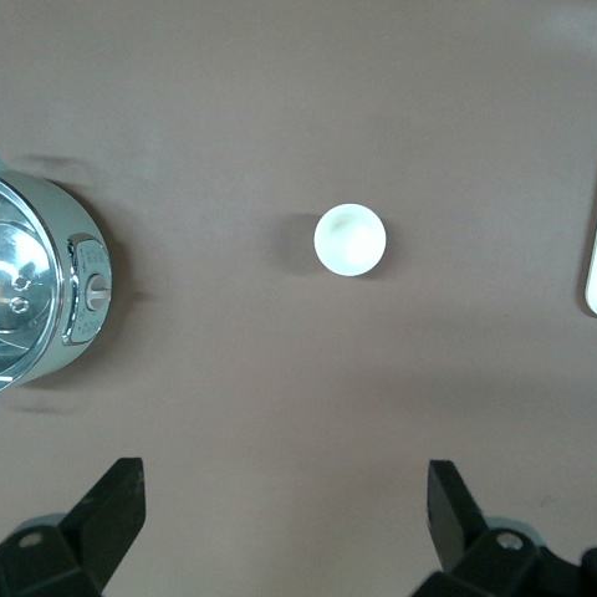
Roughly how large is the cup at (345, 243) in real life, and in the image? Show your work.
Real size ≈ 7.7 cm
Edges: (324, 265), (375, 215)
Apparent size = √((375 - 324)² + (265 - 215)²) = 71 px
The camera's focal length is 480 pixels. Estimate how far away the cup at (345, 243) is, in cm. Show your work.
Distance = focal length · real size / apparent size = 480 · 7.7 / 71 = 52.1 cm
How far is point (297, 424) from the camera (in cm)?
62.5
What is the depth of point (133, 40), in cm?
57.5
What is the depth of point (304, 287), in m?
0.607
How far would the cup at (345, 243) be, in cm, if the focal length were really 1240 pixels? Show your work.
Distance = focal length · real size / apparent size = 1240 · 7.7 / 71 = 134.5 cm
